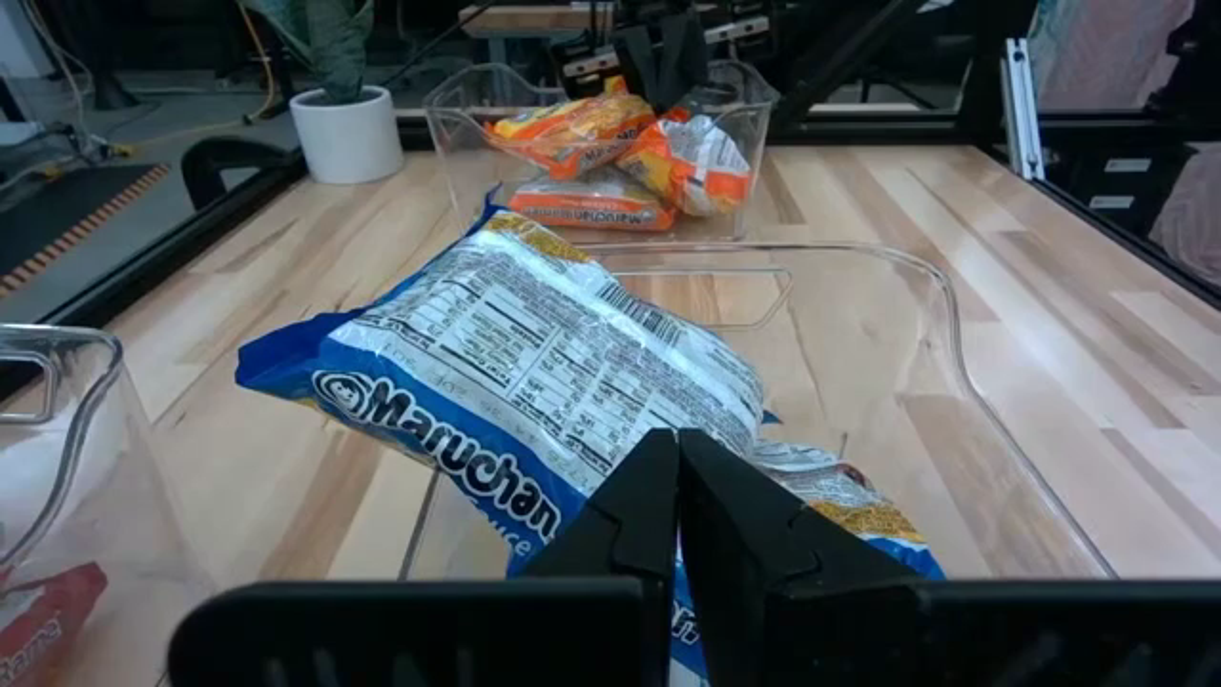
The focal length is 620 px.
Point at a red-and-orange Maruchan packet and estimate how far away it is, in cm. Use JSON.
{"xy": [575, 134], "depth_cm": 48.4}
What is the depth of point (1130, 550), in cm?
25.2
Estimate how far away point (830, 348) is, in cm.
37.6
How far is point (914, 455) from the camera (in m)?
0.302
